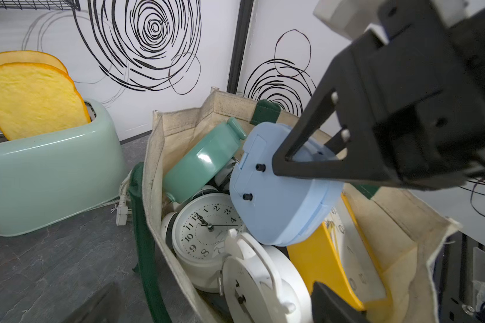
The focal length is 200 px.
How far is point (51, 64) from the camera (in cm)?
29.2
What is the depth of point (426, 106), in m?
0.071
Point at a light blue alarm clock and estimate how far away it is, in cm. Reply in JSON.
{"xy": [281, 201], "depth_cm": 15.6}
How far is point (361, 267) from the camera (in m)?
0.203
